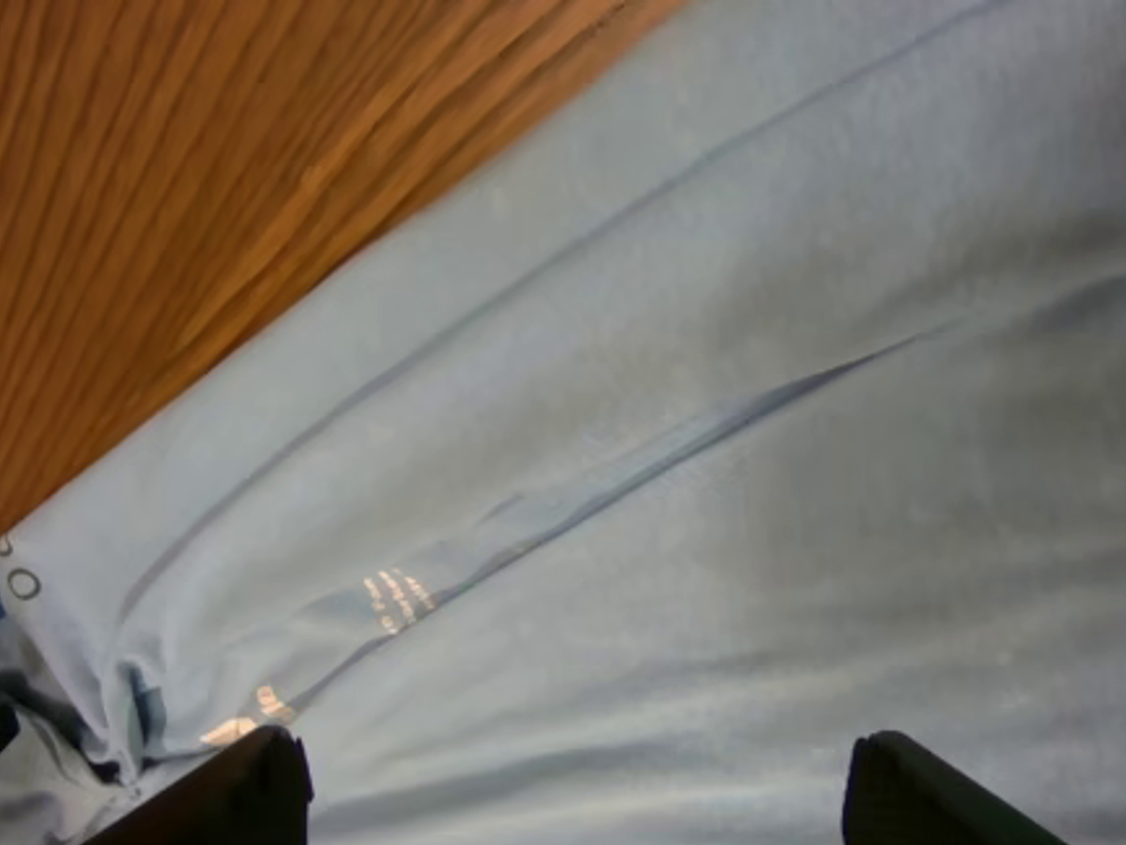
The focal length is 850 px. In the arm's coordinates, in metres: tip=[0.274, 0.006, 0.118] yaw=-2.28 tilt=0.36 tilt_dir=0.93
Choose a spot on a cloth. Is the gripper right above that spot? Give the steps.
Cloth: pixel (846, 417)
Spot straight below the gripper: (765, 395)
Error right in the picture ≈ 0.019 m
Error up in the picture ≈ -0.002 m
Picture right, in the arm's axes = (cos(yaw), sin(yaw)) = (cos(-2.28), sin(-2.28)) = (-0.651, -0.759)
Picture up, in the arm's axes = (-sin(yaw), cos(yaw)) = (0.759, -0.651)
Move = error right * picture right + error up * picture up = 0.019 * (-0.651, -0.759) + (-0.002) * (0.759, -0.651) = (-0.014, -0.013) m
Goal = tip + move = (0.274, 0.006) + (-0.014, -0.013) = (0.260, -0.007) m
Distance to move = sqrt((-0.014)^2 + (-0.013)^2) = 0.019 m
Lined up (within 0.02 m)? 0.019 < 0.02, so yes
